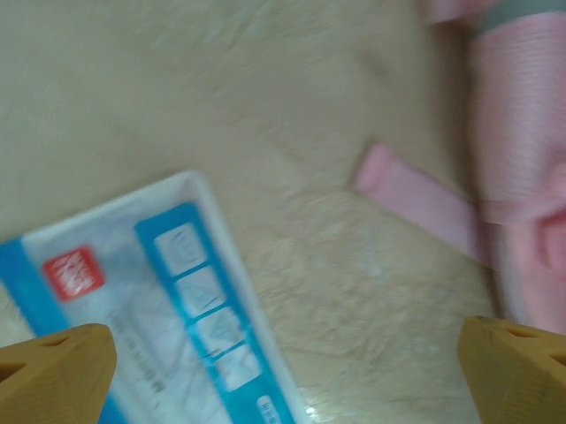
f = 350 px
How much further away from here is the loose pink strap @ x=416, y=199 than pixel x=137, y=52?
0.045 m
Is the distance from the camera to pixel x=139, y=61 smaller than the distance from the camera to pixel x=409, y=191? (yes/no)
yes
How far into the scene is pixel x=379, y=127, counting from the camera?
0.175 m
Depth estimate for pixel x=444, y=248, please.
0.193 m
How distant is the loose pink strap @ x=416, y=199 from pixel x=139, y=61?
0.149 m
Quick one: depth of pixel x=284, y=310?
0.168 m
